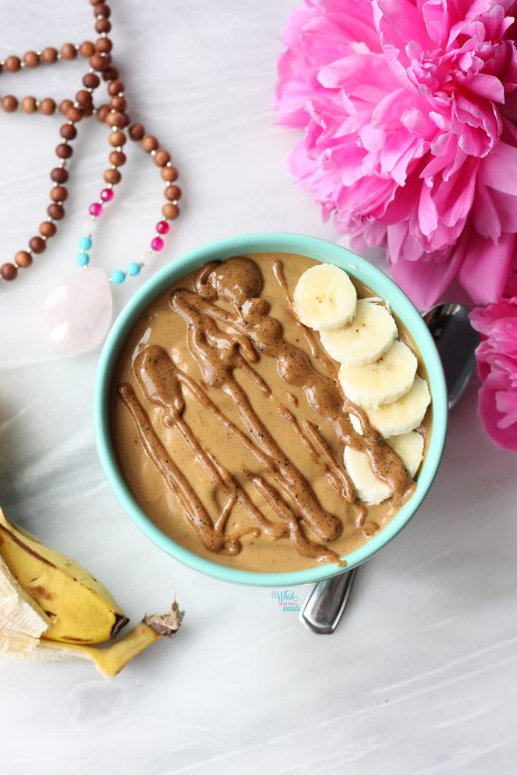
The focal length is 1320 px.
- How much length does the sliced banana near (362, 336) have, in cm?
- 3.1 centimeters
- What's the span of the silver spoon near (455, 377) along its longest direction, in cm?
- 17.0 centimeters
- The rose quartz pendant near (79, 311) — how wide is it in reality, in cm?
- 3.2 centimeters
- width of the teal ceramic bowl near (273, 247), in cm?
- 14.8 centimeters
